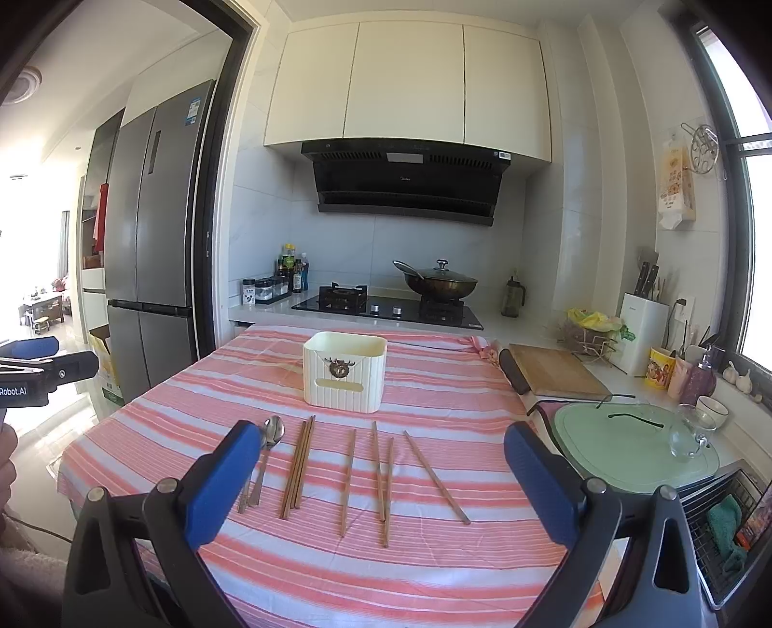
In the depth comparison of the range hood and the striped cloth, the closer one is the striped cloth.
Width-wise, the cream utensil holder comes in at 16.0 cm.
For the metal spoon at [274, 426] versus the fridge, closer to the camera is the metal spoon.
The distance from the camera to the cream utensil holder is 56.1 cm.
